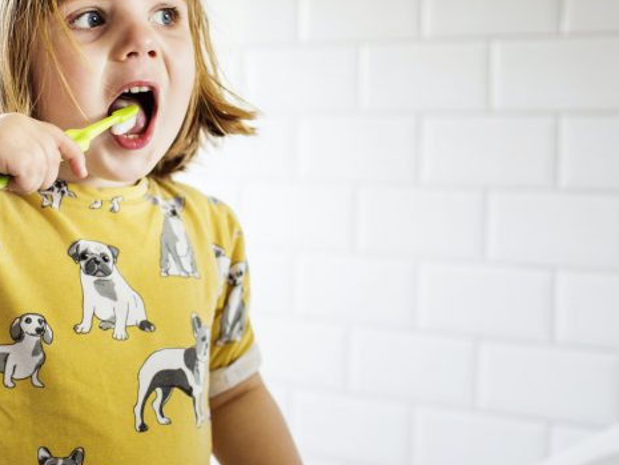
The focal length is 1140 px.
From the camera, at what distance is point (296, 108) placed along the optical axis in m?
1.64

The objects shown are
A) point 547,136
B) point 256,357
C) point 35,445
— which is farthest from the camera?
point 547,136

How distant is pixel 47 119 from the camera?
87 cm

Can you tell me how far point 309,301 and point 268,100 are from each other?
0.30 metres

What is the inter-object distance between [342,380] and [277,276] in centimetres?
18

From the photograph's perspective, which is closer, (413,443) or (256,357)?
(256,357)

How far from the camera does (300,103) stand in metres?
1.64

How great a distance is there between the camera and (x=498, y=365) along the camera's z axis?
59.8 inches

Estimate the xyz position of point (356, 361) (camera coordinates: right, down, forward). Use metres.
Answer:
(0.06, 0.18, 1.62)

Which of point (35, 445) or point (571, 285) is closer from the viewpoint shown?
point (35, 445)

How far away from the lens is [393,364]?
5.22 ft

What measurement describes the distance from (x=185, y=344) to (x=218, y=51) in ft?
2.81

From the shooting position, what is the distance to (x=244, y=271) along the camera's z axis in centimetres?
104

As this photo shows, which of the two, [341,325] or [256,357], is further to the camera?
[341,325]

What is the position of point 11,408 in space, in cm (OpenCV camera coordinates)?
(-22, 13, 82)

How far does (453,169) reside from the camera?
5.01 ft

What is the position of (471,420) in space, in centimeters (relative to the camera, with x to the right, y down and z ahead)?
(21, 25, 154)

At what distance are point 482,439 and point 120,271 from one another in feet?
2.57

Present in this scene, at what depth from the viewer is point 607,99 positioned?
143cm

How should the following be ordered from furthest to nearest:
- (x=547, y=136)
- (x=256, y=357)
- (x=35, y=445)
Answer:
(x=547, y=136)
(x=256, y=357)
(x=35, y=445)

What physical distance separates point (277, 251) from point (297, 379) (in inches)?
7.4

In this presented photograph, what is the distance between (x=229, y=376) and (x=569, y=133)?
2.13ft

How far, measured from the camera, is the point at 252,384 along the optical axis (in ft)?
3.32
